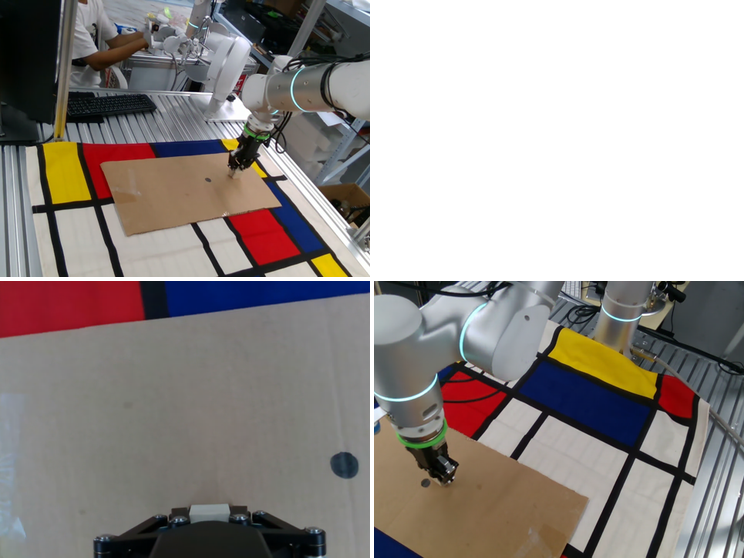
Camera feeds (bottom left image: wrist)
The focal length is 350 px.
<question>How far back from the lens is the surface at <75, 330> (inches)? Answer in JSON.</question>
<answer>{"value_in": 11.5}</answer>
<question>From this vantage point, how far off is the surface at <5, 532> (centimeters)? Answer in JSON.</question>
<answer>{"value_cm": 29.9}</answer>
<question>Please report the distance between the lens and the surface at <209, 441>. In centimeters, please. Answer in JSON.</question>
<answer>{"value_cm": 28.1}</answer>
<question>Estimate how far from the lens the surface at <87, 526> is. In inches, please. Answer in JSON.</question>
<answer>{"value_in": 11.5}</answer>
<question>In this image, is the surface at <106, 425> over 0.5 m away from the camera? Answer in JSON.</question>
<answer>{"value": false}</answer>
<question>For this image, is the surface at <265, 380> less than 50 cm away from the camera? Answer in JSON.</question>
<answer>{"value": true}</answer>
